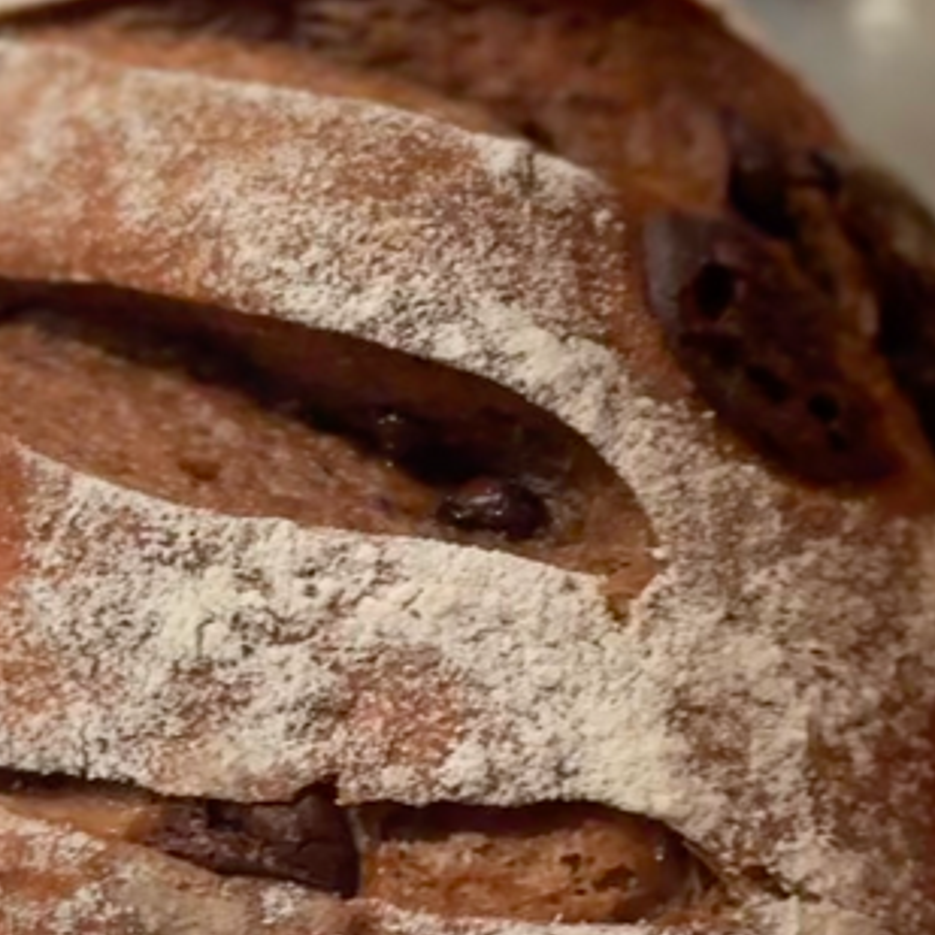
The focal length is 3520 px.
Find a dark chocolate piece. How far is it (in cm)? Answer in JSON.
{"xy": [258, 839], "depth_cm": 29.6}
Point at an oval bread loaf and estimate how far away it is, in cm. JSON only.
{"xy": [391, 627], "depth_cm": 29.8}
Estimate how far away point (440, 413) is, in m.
0.312
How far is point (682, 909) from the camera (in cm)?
29.9
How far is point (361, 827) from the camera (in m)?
0.298
